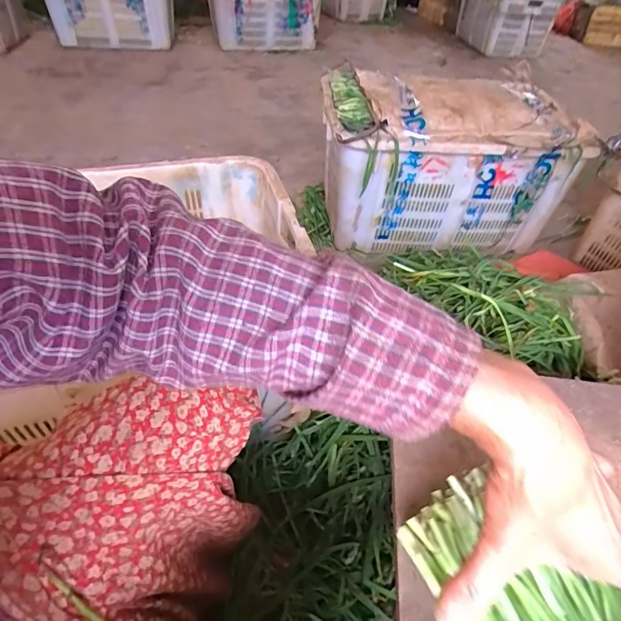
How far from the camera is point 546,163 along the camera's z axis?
104.2 cm

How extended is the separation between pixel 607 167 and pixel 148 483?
1.273 m

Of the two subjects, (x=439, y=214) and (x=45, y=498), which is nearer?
(x=45, y=498)

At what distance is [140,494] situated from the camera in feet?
1.155

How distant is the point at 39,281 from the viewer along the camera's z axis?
18.3 cm

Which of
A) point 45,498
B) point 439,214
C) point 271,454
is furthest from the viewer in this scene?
point 439,214

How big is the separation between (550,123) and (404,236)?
0.429 m

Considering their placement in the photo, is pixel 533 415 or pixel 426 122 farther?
pixel 426 122

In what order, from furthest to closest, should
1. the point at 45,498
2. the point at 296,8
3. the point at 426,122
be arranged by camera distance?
the point at 296,8 → the point at 426,122 → the point at 45,498

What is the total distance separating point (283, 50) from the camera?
7.343 ft

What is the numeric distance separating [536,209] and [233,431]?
108.2cm

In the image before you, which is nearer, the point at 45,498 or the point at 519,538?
the point at 519,538

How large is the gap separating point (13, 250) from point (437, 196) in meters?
1.045

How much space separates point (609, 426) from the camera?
1.441 ft

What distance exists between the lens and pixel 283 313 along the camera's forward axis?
0.213 metres

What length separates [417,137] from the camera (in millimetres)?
972

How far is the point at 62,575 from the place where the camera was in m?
0.330

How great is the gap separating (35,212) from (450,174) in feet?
3.310

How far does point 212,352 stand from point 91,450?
20.6cm

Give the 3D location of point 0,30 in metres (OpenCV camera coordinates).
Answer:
(-1.394, -1.262, 1.919)

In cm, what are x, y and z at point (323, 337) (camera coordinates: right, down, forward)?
(0.6, 1.3, 20.7)

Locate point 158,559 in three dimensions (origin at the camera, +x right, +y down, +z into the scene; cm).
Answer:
(-13.9, 22.7, 38.8)

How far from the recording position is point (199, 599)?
1.783 ft
